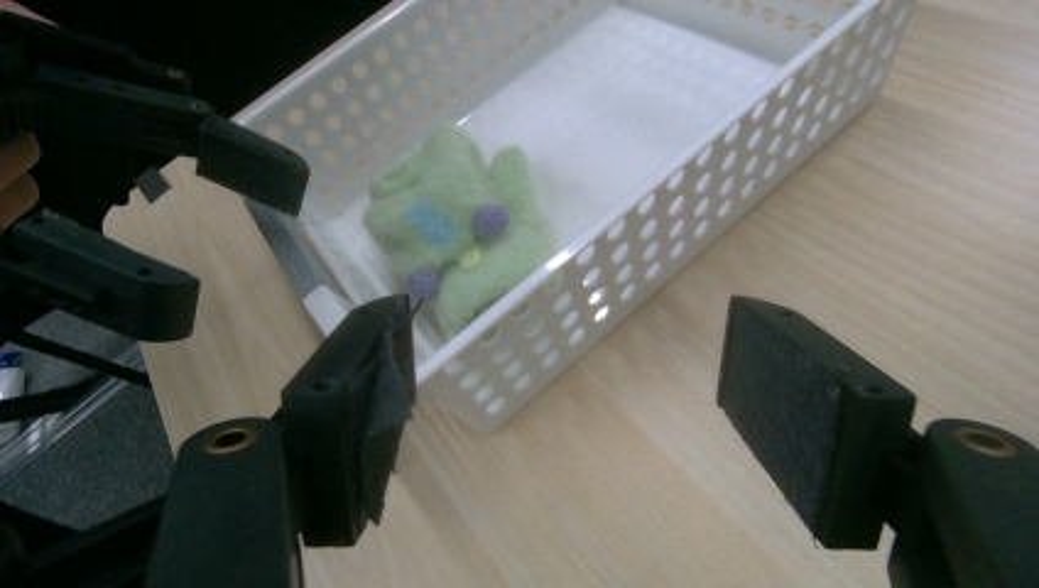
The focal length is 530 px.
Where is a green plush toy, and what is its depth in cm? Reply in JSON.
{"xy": [452, 216], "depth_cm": 24.2}
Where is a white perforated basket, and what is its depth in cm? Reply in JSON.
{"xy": [665, 101], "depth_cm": 30.8}
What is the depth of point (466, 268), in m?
0.245
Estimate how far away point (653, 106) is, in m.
0.309
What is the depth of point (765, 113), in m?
0.201
